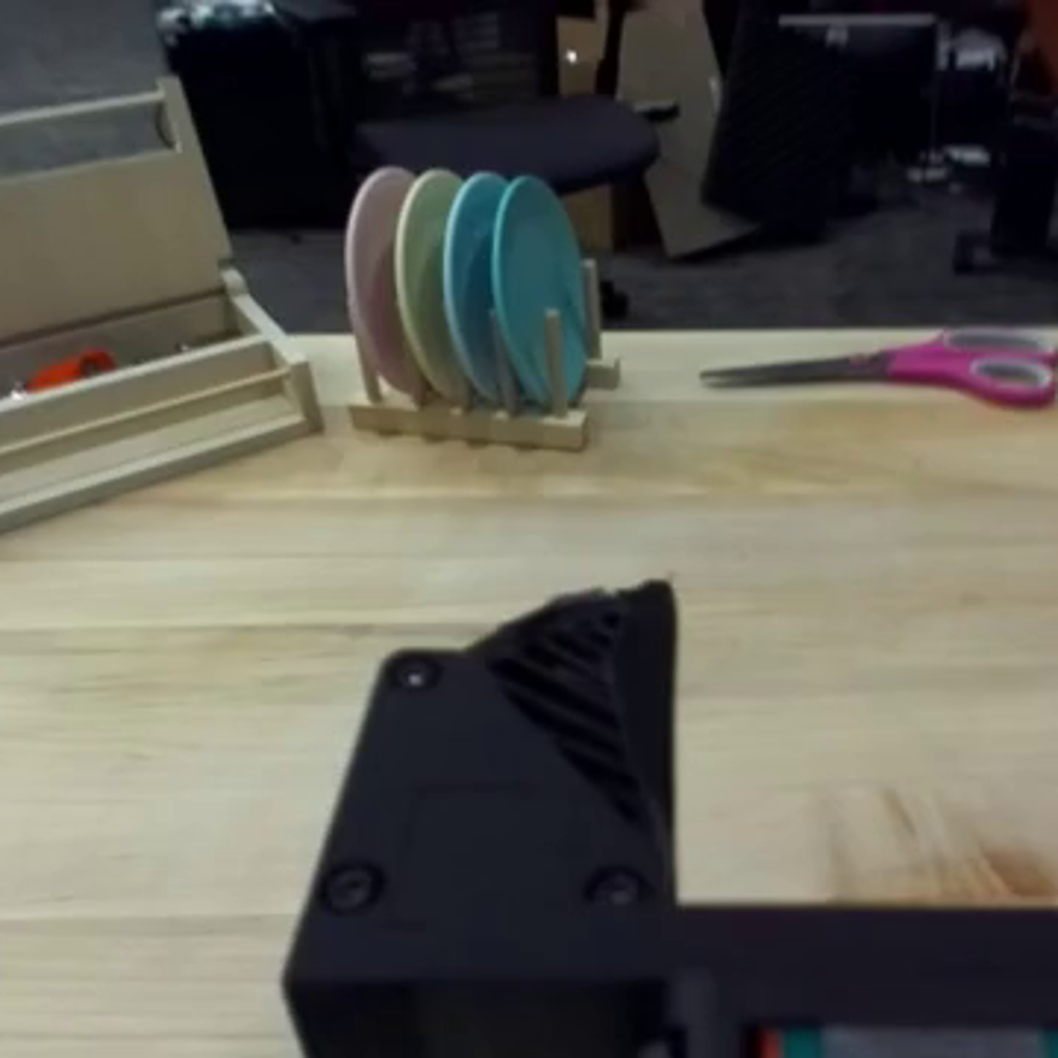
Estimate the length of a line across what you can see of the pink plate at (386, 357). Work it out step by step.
Physical size ~ 10.0 cm
Edge pixels: (377, 172), (386, 383)
Apparent size = sqrt((386 - 377)**2 + (383 - 172)**2) = 211 px
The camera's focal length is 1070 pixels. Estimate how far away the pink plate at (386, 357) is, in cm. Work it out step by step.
Depth = focal length * physical size / apparent size = 1070 * 10.0 / 211 = 50.7 cm
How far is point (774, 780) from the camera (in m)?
0.373
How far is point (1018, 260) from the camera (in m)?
2.795
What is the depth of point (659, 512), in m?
0.502
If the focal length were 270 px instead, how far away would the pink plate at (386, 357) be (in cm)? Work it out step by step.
Depth = focal length * physical size / apparent size = 270 * 10.0 / 211 = 12.8 cm
